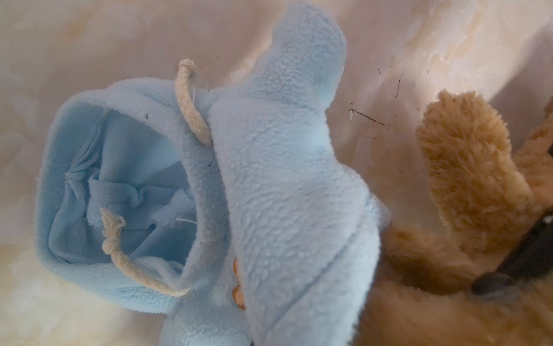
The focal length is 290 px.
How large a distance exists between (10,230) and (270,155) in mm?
161

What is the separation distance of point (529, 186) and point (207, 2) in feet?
0.65

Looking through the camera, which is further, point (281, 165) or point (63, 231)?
point (63, 231)

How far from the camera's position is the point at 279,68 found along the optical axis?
95mm

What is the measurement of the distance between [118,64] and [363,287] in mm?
162

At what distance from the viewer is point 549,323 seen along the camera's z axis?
75 millimetres

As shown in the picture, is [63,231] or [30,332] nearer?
[63,231]

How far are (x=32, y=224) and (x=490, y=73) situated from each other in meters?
0.33

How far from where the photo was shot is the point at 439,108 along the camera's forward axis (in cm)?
16.7

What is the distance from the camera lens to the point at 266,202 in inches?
2.95

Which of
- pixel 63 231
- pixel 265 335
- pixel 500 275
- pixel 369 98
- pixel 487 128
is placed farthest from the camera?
pixel 369 98

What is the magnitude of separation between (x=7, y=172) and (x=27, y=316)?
7.5 centimetres

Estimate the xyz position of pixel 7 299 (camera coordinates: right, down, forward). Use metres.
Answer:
(-0.147, 0.064, 0.156)

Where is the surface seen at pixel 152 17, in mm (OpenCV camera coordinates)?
(-70, -82, 158)

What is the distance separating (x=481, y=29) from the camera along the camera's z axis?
22.2cm

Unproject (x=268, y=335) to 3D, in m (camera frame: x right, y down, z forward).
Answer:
(-0.002, 0.034, 0.064)

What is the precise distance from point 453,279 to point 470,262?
0.01 metres

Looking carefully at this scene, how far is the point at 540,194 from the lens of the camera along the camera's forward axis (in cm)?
14.1

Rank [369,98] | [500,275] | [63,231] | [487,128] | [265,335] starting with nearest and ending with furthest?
[265,335] → [500,275] → [63,231] → [487,128] → [369,98]

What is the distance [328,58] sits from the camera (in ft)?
0.33

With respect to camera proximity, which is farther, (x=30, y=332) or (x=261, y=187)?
(x=30, y=332)

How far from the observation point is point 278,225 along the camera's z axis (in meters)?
0.07

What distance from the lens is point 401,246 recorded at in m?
0.12
